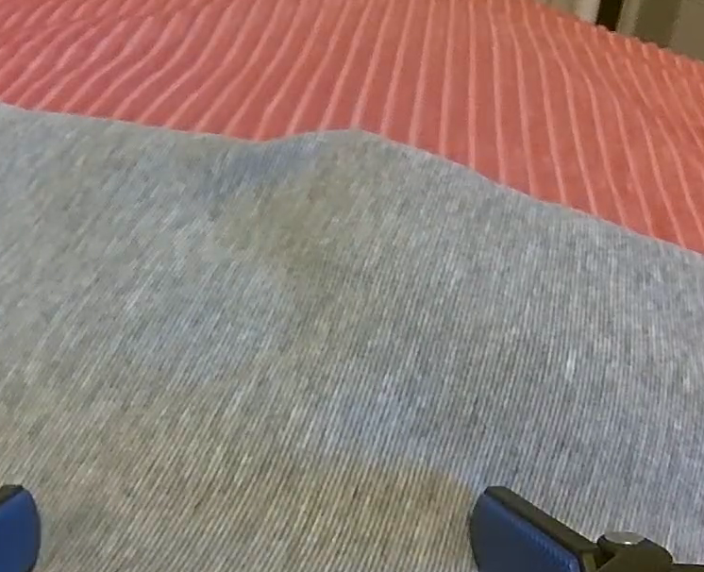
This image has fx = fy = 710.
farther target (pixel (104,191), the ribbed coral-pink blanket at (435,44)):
the ribbed coral-pink blanket at (435,44)
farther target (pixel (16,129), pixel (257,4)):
pixel (257,4)
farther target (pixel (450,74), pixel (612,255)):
pixel (450,74)
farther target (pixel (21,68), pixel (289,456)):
pixel (21,68)
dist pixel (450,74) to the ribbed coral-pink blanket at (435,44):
4.8 centimetres
